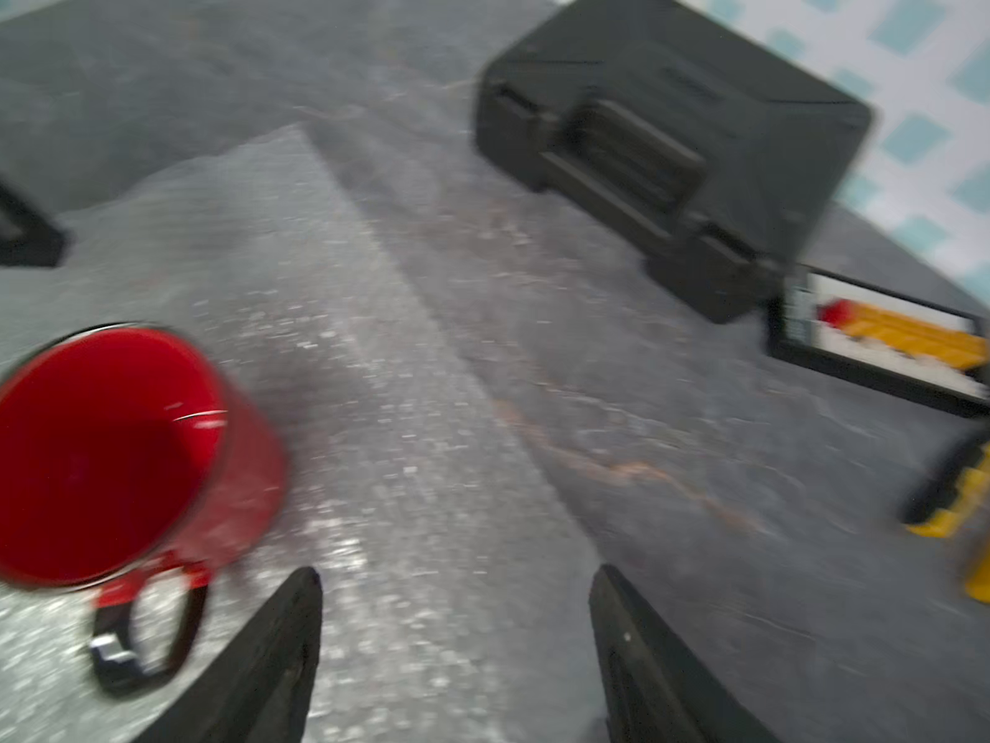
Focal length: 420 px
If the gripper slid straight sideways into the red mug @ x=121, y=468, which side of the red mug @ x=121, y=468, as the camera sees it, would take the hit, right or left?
right
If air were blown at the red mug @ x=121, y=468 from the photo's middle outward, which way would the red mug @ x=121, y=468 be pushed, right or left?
left
